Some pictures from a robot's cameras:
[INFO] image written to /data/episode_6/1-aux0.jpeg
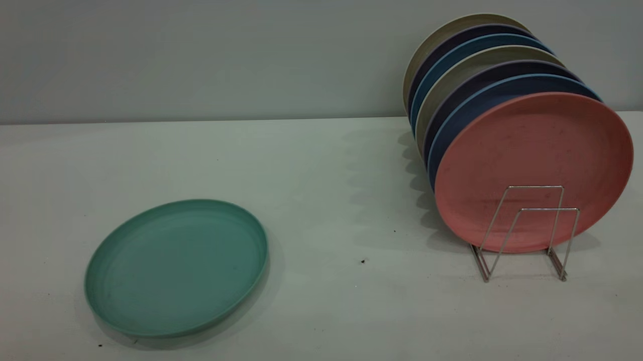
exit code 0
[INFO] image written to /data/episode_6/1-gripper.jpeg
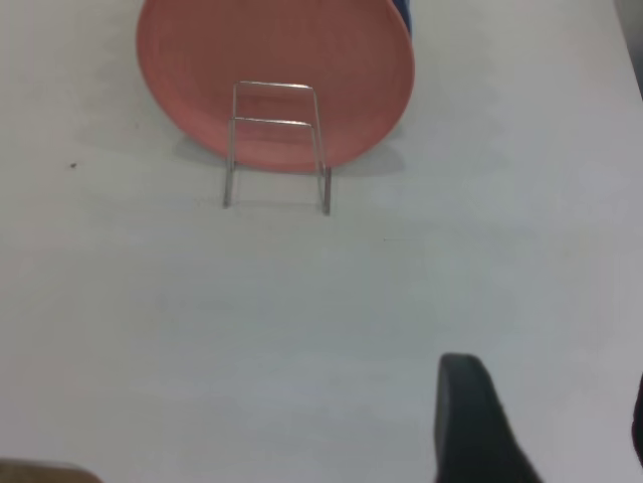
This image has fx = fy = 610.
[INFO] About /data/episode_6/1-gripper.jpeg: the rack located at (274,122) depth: 518 millimeters.
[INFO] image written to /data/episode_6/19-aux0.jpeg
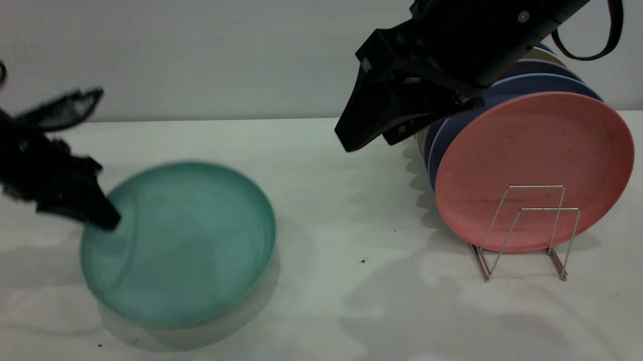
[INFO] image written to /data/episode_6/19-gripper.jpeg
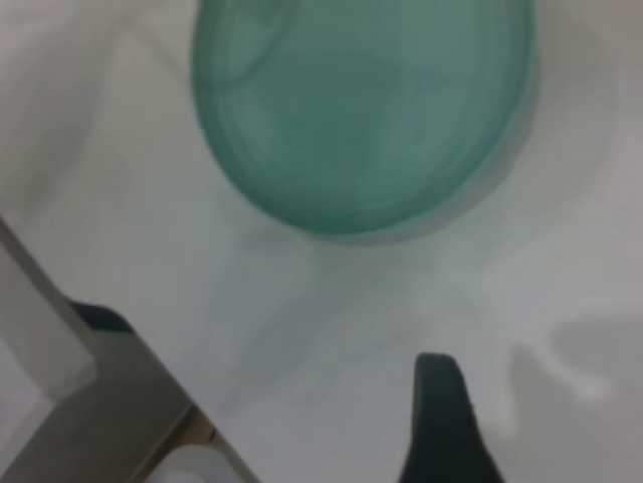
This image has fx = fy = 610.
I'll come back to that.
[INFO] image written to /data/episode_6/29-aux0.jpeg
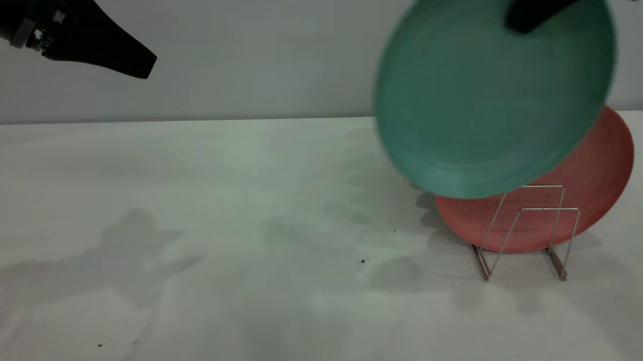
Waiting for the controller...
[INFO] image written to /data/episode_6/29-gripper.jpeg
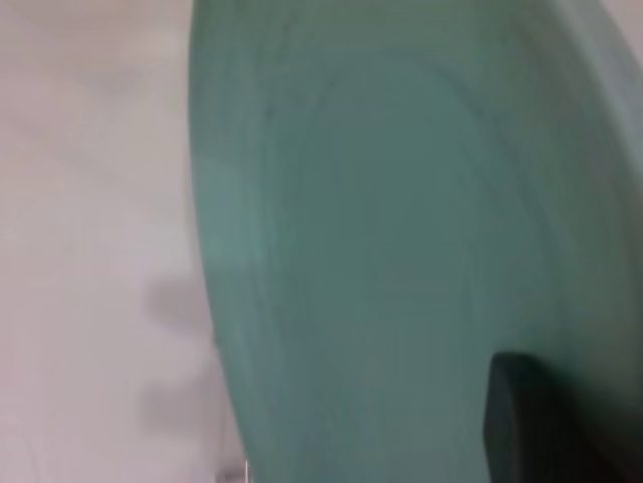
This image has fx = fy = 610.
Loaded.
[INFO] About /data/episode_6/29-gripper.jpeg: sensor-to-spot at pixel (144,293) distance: 371 millimeters.
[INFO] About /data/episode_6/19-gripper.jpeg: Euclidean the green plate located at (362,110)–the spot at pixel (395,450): 207 millimeters.
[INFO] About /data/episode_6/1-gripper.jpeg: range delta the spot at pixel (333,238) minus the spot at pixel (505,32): -130 millimeters.
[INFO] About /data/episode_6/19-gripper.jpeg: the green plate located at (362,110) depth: 389 millimeters.
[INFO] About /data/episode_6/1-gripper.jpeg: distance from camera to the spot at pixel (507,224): 511 millimeters.
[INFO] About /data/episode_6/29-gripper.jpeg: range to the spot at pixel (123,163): 373 millimeters.
